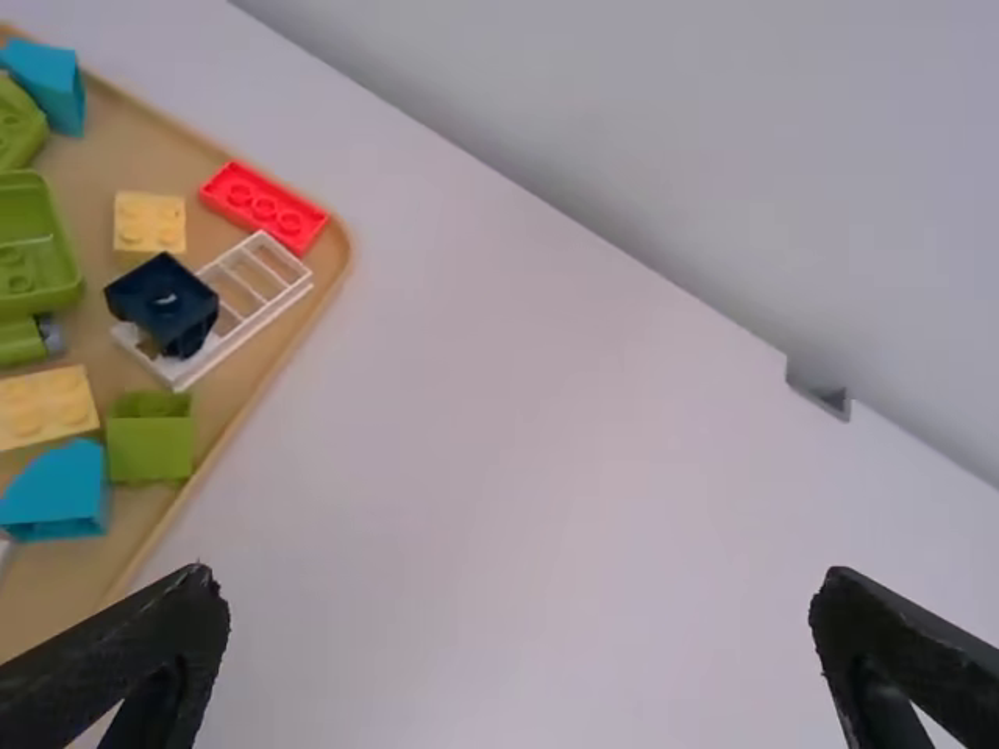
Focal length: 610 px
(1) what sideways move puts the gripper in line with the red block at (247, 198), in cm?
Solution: 15.4 cm left
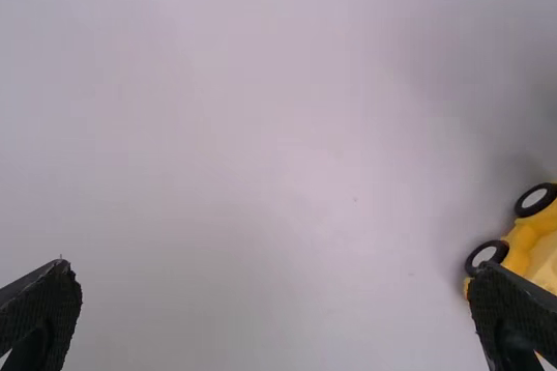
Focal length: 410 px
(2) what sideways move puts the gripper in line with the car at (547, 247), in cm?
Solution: 14.8 cm right
